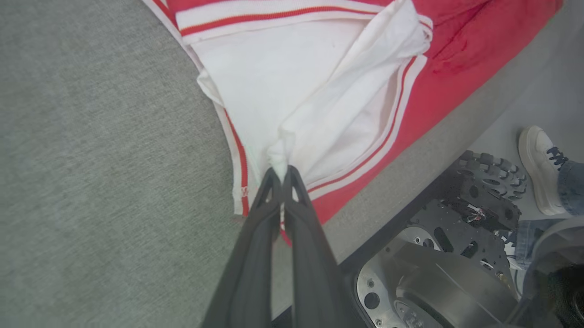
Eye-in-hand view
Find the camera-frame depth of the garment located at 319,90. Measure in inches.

About 5.4 in

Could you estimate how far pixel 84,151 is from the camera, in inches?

About 4.7 in

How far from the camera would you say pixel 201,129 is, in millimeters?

About 137 mm

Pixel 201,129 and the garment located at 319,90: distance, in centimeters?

About 7.6 cm

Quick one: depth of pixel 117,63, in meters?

About 0.128 m

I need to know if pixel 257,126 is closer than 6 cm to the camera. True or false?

False

